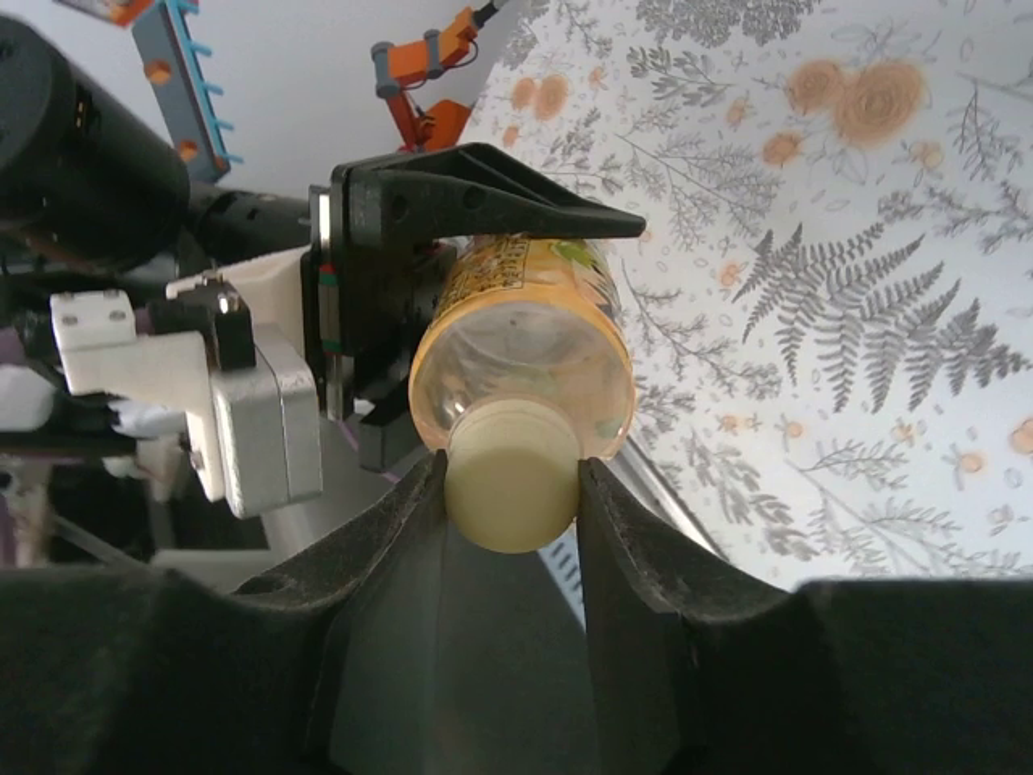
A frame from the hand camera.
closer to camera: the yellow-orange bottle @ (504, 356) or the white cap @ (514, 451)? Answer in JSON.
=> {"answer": "white cap"}
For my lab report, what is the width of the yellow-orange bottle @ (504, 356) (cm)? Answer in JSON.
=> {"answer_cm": 6.2}
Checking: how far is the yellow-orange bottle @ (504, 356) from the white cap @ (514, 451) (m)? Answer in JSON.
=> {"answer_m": 0.040}
